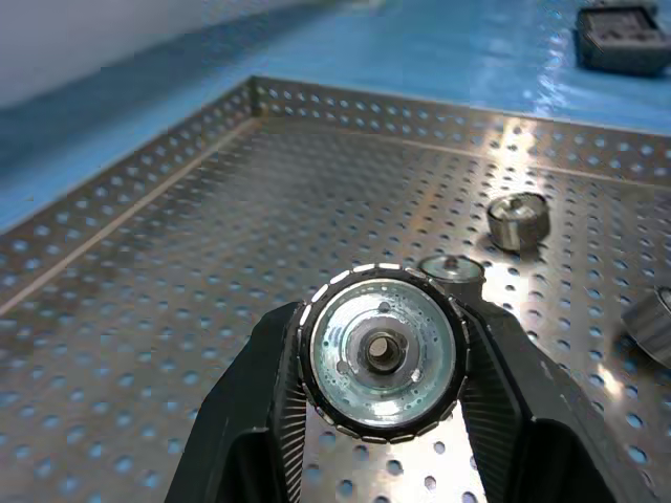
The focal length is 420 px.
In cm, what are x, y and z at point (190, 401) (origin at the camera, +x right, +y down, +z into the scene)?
(-7.1, 7.0, 19.8)

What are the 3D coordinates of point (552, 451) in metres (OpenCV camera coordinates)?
(0.031, 0.028, 0.059)

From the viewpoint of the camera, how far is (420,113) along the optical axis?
0.351 m

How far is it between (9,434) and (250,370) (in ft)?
0.629

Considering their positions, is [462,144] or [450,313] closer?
[450,313]

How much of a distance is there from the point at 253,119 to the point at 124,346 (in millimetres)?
266

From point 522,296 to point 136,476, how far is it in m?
0.216

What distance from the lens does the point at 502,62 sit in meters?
0.527

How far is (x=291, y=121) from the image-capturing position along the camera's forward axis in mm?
403

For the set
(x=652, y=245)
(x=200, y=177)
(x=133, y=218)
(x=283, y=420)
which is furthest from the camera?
(x=200, y=177)

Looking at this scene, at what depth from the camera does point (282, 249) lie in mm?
277

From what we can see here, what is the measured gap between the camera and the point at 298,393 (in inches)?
3.10

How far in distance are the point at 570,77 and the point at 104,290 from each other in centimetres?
53.1

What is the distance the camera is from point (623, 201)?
302 millimetres

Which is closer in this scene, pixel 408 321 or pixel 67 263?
pixel 408 321

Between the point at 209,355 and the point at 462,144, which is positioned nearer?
the point at 209,355

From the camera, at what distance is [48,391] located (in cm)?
20.5

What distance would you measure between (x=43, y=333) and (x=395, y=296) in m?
0.234

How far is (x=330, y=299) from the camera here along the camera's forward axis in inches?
3.42

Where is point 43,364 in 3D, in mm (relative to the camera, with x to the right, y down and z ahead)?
(-157, 57, 218)

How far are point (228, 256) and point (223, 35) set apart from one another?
544mm

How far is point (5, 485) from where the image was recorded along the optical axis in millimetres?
172

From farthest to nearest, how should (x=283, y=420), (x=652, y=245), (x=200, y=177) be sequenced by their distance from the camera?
(x=200, y=177)
(x=652, y=245)
(x=283, y=420)
